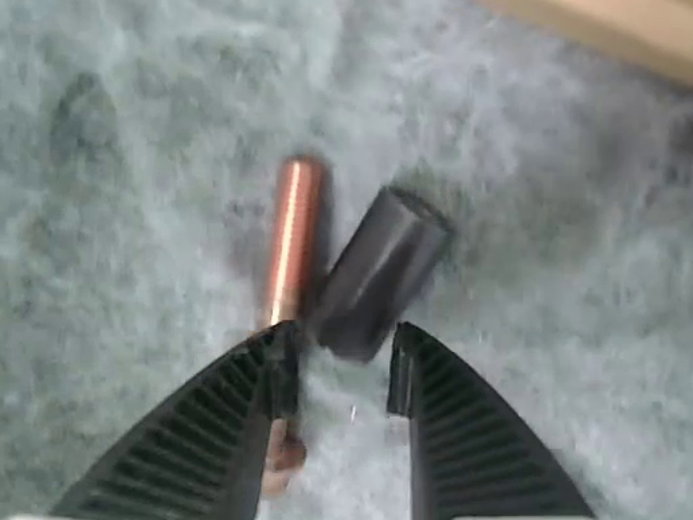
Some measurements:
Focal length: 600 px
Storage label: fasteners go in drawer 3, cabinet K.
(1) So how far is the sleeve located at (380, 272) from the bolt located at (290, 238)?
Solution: approx. 2.2 cm
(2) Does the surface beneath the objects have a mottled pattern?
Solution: Yes, it does.
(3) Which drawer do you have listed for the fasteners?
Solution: The fasteners go in drawer 3.
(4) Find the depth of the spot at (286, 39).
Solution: approx. 12.9 cm
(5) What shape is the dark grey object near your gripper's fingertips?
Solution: A short cylinder.
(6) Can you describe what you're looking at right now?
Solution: I see my black ribbed gripper fingers near a dark grey cylinder and a copper-coloured bolt on a mottled grey-green surface.
